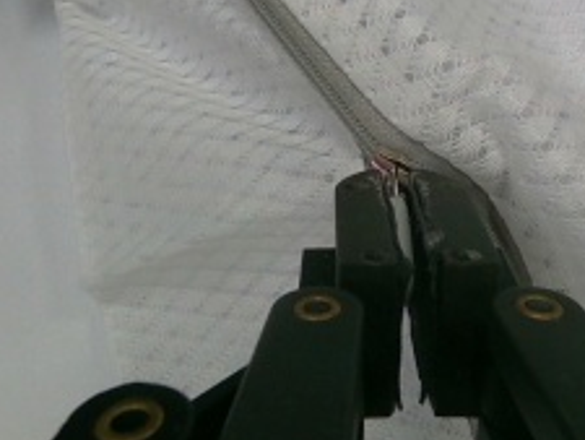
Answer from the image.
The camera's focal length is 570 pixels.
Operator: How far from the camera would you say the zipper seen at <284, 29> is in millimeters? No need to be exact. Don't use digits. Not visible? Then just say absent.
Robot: one hundred sixteen millimetres
